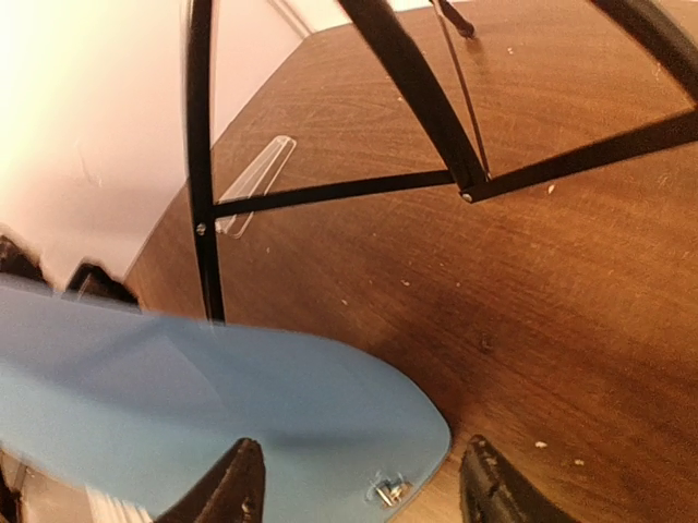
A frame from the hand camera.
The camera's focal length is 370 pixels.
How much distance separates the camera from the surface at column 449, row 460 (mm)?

Depth: 167 millimeters.

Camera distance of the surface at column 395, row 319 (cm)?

Its depth is about 23.1 centimeters.

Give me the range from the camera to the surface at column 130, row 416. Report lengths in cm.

Close to 9.3 centimeters.

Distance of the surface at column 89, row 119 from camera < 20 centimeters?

No.

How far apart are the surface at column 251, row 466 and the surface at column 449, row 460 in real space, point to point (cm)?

About 12.3 centimeters apart.

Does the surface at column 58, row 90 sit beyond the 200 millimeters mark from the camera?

Yes.

